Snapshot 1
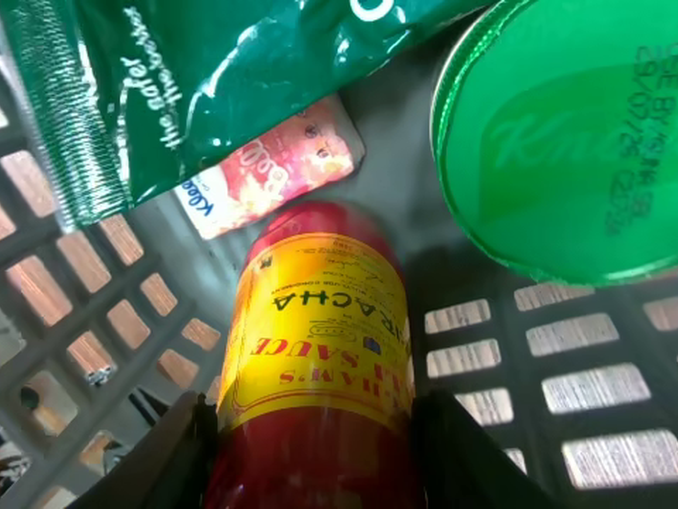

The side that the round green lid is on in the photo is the right.
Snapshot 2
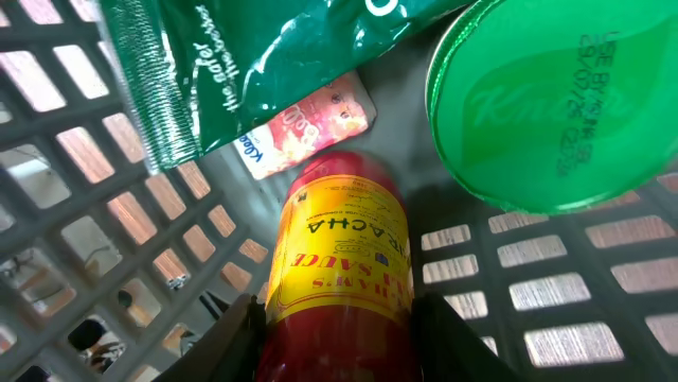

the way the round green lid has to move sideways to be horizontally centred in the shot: left.
